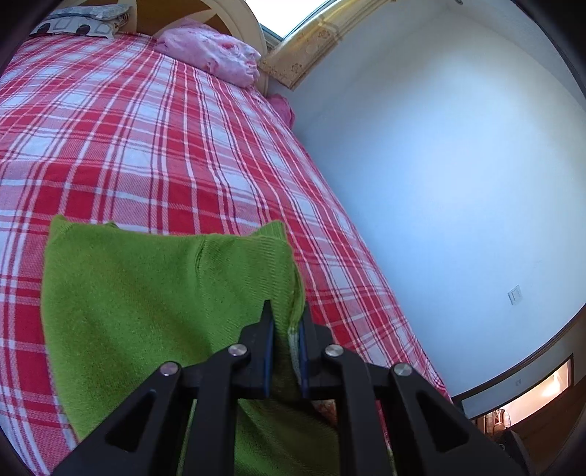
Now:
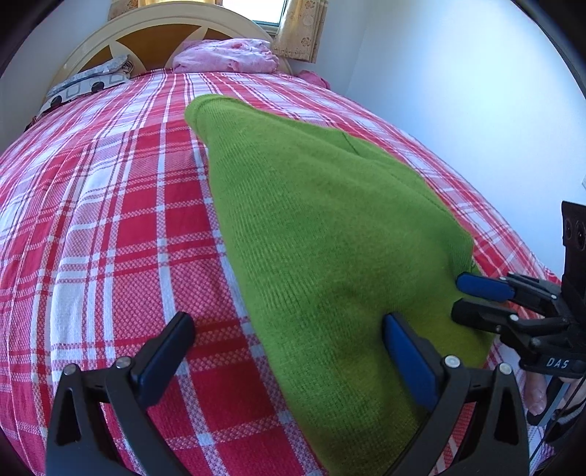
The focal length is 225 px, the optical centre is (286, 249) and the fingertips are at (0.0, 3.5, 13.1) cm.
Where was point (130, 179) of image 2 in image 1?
[18, 277]
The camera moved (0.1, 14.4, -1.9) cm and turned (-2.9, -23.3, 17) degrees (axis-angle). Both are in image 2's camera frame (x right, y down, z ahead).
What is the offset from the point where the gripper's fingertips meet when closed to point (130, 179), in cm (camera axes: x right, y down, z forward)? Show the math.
Match in image 1: (18, 277)
Lens distortion: too large to triangulate
Depth by eye ≈ 17.6 cm
Right of the camera ≈ -15.5 cm
Down from the camera ≈ -7.0 cm
Offset = (right, down, depth) − fingertips = (-15.5, -7.0, 17.6) − (0.0, 3.5, 13.1) = (-15.5, -10.5, 4.5) cm
Between the fingers? no
